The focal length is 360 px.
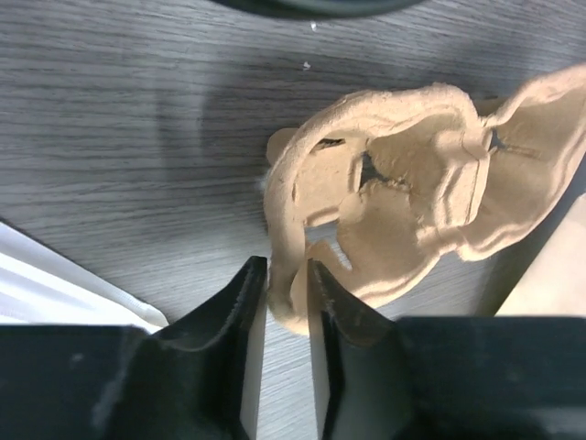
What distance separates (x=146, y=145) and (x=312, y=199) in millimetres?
71

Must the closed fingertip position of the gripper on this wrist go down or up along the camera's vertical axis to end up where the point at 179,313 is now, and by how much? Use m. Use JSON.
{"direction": "down", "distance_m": 0.025}

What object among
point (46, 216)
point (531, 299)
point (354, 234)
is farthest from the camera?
point (531, 299)

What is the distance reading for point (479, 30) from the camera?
0.185m

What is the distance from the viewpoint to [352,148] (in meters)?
0.158

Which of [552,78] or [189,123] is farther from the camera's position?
[552,78]

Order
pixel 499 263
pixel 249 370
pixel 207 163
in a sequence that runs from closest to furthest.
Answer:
pixel 249 370, pixel 207 163, pixel 499 263

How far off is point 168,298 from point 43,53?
0.103 m

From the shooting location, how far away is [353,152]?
0.523ft

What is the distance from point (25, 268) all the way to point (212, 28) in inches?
4.00

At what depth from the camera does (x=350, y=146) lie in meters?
0.157

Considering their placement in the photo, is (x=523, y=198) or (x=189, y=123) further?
(x=523, y=198)

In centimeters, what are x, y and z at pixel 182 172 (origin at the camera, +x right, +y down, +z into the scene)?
(-4.3, -1.9, 13.8)

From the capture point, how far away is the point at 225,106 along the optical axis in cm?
13.5

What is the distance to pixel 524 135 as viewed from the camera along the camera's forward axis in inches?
7.44

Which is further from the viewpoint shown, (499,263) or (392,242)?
(499,263)

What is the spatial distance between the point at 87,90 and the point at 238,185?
64 millimetres

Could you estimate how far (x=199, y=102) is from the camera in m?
0.129

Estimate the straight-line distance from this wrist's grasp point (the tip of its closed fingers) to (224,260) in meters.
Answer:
0.034

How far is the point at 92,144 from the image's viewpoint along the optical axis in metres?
0.118

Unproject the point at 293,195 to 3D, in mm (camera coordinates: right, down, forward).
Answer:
(0, -9, 118)

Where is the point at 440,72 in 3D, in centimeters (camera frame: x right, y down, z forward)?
(7.6, -7.7, 18.5)

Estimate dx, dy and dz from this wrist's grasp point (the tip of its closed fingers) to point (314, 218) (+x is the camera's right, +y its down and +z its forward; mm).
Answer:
(13, -20, 18)

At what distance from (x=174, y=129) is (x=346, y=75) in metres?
0.078

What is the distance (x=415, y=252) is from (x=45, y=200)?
0.141 metres

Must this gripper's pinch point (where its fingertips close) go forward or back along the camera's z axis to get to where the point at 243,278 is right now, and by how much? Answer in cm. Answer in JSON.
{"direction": "back", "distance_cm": 3.2}

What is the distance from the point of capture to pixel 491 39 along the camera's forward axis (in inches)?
7.60
